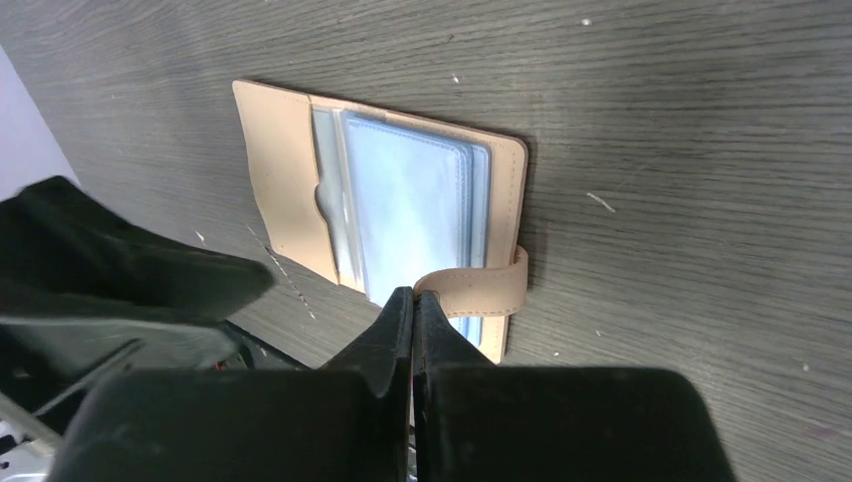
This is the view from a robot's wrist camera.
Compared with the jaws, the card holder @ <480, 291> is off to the right.
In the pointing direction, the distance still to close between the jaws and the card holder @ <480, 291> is 0.5 cm.
